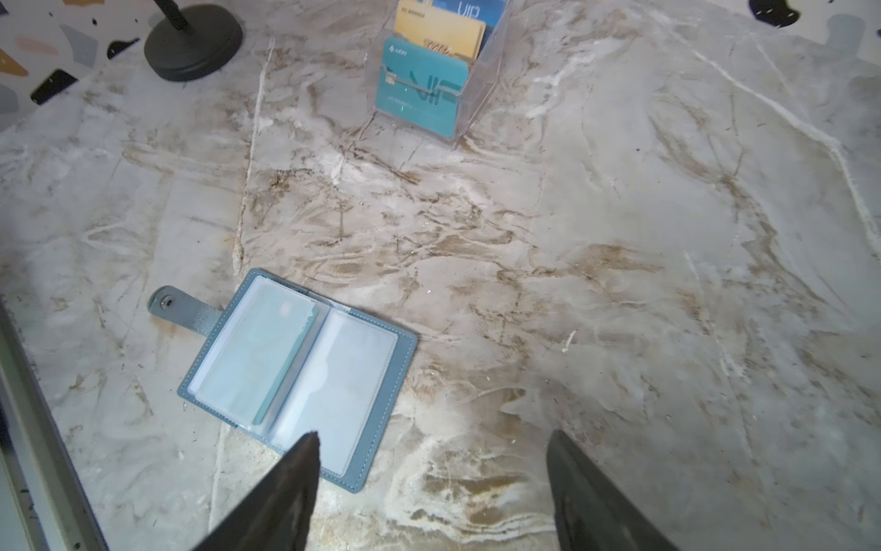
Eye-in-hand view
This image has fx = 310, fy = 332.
Prompt: Using the camera's axis convention (x right, y down, z forward), give the vector in mm that goes from the gripper's fingertips to the teal credit card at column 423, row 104.
Response: -8, -197, 194

